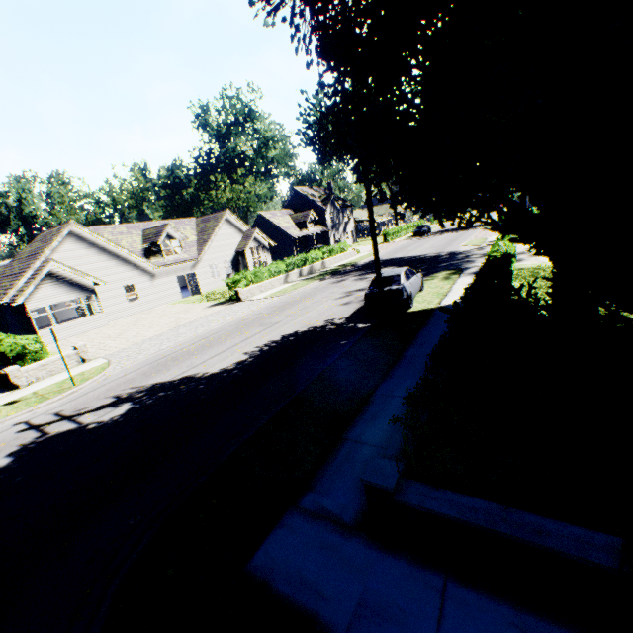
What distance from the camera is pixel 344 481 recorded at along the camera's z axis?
5.32m

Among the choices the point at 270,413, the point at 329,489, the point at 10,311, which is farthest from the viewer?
the point at 10,311

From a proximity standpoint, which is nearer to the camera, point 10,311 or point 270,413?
point 270,413

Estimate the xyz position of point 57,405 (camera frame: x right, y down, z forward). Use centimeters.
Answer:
(-895, 306, 1095)

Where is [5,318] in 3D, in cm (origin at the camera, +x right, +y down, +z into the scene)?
(-2113, 17, 2150)

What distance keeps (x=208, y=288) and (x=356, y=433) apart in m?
29.6

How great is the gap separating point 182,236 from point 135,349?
17.6m

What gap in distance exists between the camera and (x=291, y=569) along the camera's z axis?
4078 millimetres

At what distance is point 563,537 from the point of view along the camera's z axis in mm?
3176

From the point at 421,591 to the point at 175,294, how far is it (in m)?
30.5

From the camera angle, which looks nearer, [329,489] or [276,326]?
[329,489]

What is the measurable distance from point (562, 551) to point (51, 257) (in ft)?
94.9

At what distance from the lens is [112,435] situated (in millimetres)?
8273

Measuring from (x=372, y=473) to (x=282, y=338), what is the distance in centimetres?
957

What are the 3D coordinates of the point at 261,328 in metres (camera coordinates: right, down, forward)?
(-2.68, 0.60, 15.45)

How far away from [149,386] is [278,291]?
1430 cm

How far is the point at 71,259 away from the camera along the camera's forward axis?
23.0m

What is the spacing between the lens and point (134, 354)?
591 inches

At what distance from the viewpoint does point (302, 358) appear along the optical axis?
11000 mm

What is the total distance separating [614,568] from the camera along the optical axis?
2.90 metres

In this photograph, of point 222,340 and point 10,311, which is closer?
point 222,340

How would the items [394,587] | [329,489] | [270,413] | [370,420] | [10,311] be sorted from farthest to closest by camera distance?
[10,311]
[270,413]
[370,420]
[329,489]
[394,587]

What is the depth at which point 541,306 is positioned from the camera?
16.5 ft
